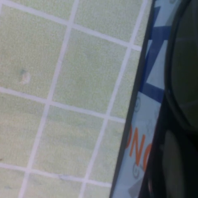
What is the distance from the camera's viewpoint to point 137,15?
155 millimetres

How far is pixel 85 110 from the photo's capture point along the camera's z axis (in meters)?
0.16

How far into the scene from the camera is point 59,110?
156 mm

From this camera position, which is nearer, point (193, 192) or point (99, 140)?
point (193, 192)

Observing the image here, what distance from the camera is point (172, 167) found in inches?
3.31

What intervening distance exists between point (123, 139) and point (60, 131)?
0.04 metres

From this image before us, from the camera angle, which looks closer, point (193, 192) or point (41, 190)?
point (193, 192)

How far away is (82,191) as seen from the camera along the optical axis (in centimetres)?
17.3

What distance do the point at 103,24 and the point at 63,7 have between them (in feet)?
0.08

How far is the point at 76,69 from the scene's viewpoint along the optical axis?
0.15 meters

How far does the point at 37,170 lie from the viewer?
0.16 metres

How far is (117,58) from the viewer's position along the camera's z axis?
15.8 cm

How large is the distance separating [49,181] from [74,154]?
0.081ft

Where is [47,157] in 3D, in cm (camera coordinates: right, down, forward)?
(-3.3, 3.8, 16.1)

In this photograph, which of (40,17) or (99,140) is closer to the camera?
(40,17)

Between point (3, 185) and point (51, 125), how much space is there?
1.94 inches

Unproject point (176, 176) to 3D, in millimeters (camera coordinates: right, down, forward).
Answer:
(24, 24, 78)

